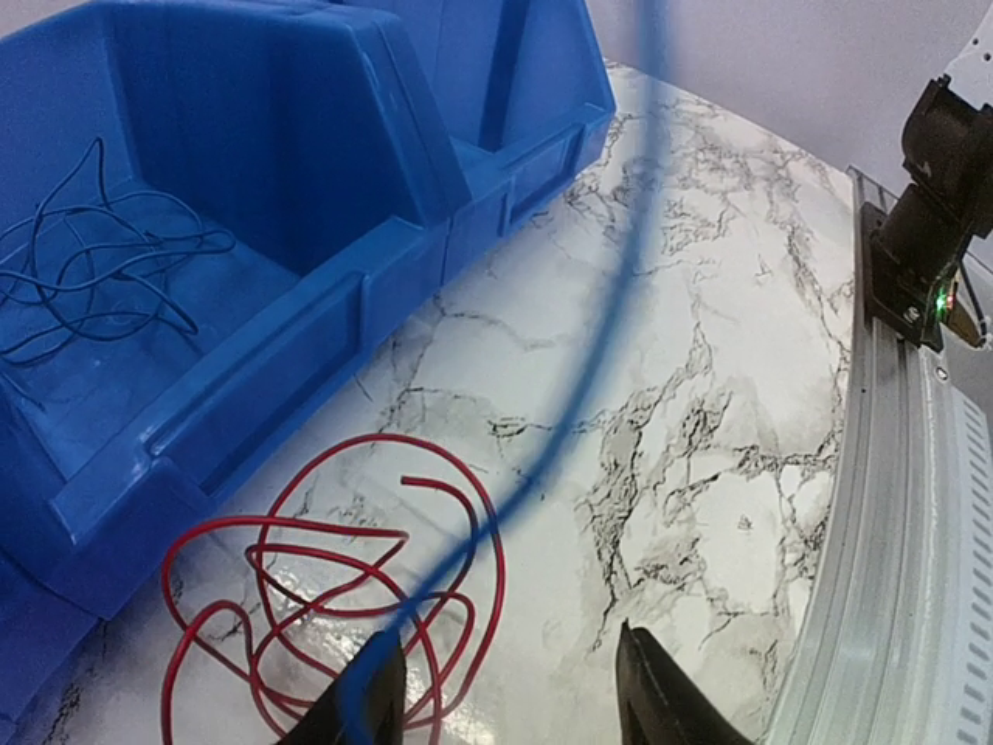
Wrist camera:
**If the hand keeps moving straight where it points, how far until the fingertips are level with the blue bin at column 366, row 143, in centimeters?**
9.8cm

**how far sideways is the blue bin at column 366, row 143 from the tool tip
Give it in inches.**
left: 1.7in

